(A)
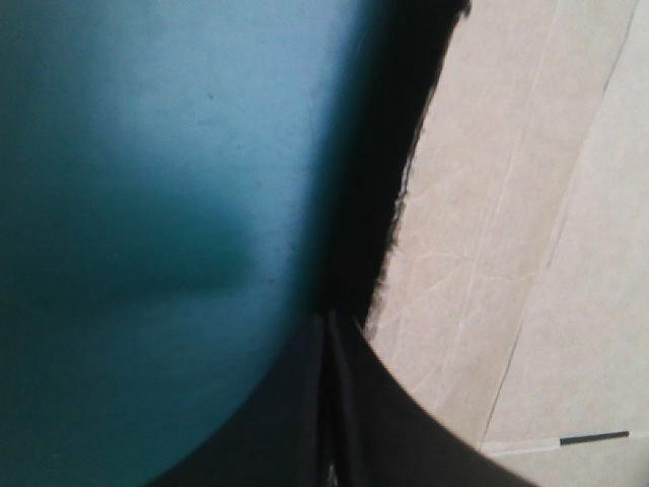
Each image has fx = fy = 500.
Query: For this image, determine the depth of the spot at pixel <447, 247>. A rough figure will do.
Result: around 177 mm
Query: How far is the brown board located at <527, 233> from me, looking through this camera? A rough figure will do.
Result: around 194 mm
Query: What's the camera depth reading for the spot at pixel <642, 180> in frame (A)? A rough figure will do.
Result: around 215 mm
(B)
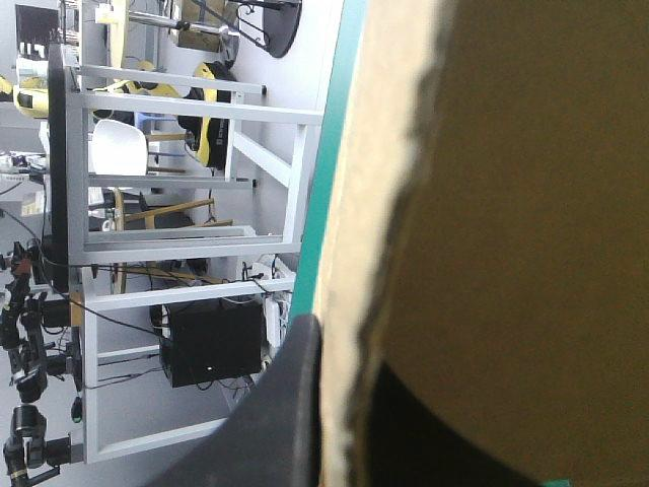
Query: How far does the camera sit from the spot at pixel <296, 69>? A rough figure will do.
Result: around 2802 mm
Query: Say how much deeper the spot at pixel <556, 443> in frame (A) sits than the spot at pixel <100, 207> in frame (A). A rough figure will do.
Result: around 119 mm
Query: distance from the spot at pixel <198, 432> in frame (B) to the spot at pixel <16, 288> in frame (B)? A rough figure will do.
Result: around 1180 mm
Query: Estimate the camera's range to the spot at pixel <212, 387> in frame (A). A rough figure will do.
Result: around 153 mm
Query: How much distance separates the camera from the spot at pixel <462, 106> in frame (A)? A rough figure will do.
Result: around 162 mm
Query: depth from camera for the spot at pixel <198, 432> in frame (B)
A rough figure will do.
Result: around 2657 mm
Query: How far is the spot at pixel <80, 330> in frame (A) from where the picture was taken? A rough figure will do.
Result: around 131 mm
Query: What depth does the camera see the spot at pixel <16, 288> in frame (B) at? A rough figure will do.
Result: around 2095 mm
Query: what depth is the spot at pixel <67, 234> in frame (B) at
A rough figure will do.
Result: around 1920 mm
